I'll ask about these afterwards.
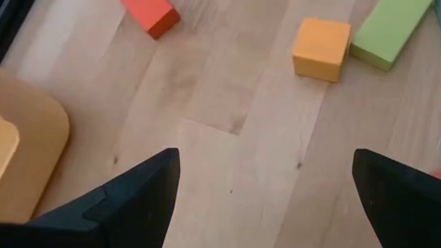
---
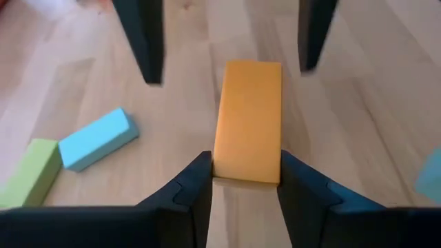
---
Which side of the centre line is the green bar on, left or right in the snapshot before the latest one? Right.
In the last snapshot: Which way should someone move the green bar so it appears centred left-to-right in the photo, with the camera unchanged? Right.
